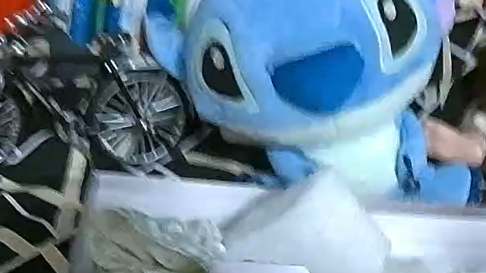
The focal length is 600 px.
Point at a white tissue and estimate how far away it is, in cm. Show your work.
Location: (312, 223)
Opposite edges: (252, 204), (386, 258)
Size in pixels = √((386 - 252)² + (258 - 204)²) = 144 px
Real size ≈ 7.1 cm
Depth = focal length · real size / size in pixels = 600 · 7.1 / 144 = 29.6 cm
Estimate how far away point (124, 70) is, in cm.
37.4
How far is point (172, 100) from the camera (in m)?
0.39
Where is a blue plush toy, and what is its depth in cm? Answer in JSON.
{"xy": [308, 51], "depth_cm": 29.1}
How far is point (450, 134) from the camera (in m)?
0.42
